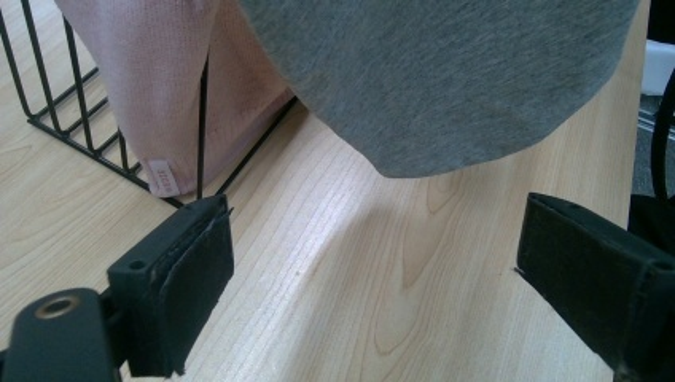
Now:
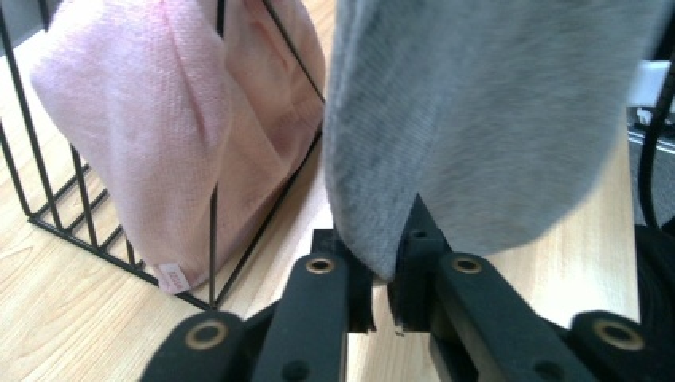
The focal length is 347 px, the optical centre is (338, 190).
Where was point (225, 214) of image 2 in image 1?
[216, 116]
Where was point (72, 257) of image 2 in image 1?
[68, 158]
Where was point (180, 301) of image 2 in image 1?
[170, 207]
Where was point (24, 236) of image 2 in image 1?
[23, 135]
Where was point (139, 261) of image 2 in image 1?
[133, 166]
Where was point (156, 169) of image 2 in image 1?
[143, 30]
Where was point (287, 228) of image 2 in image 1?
[279, 151]
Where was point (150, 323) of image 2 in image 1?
[139, 224]
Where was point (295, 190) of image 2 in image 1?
[292, 115]
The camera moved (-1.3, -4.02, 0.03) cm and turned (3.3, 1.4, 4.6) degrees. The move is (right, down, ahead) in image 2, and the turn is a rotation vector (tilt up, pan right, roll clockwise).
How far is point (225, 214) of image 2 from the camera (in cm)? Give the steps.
Match in image 1: (216, 116)
Lens distortion: small
Without the rotation = (216, 116) rotated by (-3.3, -1.4, -4.6) degrees = (203, 146)
Parallax in y = 146 - 214 = -68 px
Pixels from centre = 146 - 190 = -44 px
Depth = (focal length × move down - pixels from centre × move ahead) / parallax = (347 × (-4.02) - (-44) × 0.03) / (-68) = (-1394.94 - (-1.32)) / (-68) = -1393.62 / (-68) = 20.5 cm
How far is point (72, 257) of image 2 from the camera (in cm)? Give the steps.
Match in image 1: (68, 158)
Lens distortion: small
Without the rotation = (68, 158) rotated by (-3.3, -1.4, -4.6) degrees = (54, 200)
Parallax in y = 200 - 257 = -57 px
Pixels from centre = 200 - 190 = 10 px
Depth = (focal length × move down - pixels from centre × move ahead) / parallax = (347 × (-4.02) - 10 × 0.03) / (-57) = (-1394.94 - 0.3) / (-57) = -1395.24 / (-57) = 24.5 cm
